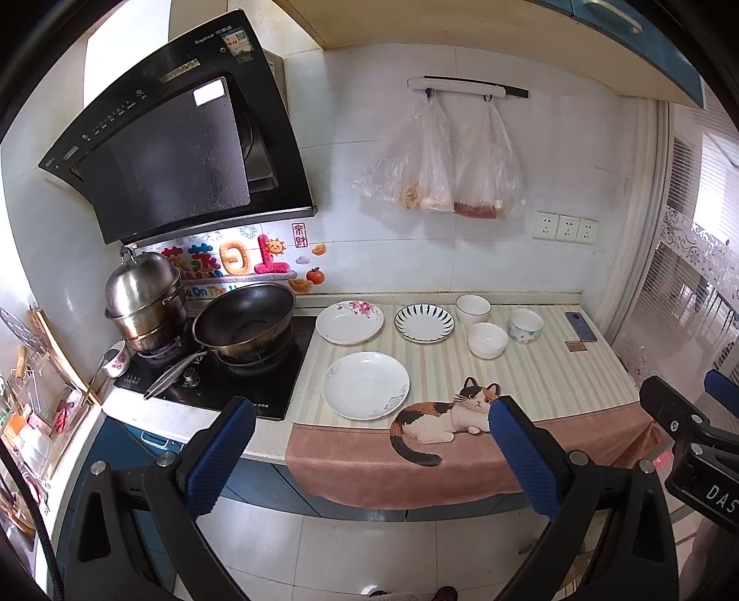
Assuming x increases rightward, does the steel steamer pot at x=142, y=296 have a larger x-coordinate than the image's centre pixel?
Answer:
no
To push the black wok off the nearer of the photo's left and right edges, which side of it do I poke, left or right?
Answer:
right
